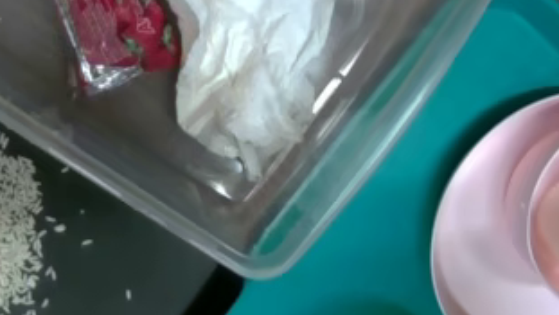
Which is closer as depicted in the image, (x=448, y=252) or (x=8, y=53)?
(x=8, y=53)

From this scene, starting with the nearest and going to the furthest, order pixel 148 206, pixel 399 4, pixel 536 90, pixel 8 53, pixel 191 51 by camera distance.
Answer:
pixel 148 206 → pixel 191 51 → pixel 8 53 → pixel 399 4 → pixel 536 90

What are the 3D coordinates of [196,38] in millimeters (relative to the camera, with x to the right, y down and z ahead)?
(-42, -59, 299)

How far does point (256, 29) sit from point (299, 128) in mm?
66

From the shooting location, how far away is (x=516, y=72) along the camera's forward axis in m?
0.381

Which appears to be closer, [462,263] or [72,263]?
[72,263]

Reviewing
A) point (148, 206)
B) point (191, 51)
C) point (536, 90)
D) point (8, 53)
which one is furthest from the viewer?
point (536, 90)

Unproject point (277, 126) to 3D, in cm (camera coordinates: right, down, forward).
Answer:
(-0.2, -1.7, 33.1)

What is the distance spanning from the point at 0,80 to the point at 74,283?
5.12 inches

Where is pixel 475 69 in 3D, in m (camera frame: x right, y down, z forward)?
(0.119, -0.053, 0.376)

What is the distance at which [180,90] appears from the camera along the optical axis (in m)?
0.321

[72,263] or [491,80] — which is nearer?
[72,263]

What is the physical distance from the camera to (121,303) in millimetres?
360

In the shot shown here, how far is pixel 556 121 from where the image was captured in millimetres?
371

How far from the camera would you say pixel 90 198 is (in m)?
0.348

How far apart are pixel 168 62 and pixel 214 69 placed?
0.099 ft

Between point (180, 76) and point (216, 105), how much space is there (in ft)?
0.081

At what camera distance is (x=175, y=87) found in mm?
343

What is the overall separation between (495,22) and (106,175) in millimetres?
254

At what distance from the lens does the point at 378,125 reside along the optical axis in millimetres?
282

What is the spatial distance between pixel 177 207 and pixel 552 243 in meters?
0.216

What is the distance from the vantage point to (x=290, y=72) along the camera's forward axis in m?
0.324

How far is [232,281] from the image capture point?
361 mm
